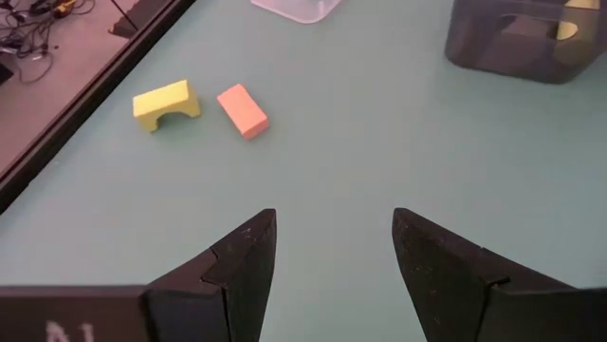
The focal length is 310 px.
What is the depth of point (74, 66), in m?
1.776
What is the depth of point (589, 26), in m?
0.231
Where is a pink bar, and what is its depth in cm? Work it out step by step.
Pixel: (242, 110)
Opposite edges: (230, 120), (256, 102)
Span in the image = sqrt((256 - 230)^2 + (120 - 102)^2) = 32 px
Real span ≈ 3.2 cm
Depth = focal length * real span / span in the image = 310 * 3.2 / 32 = 31.0 cm
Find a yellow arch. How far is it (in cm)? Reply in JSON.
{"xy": [166, 103], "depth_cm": 31.3}
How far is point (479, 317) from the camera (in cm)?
6.2
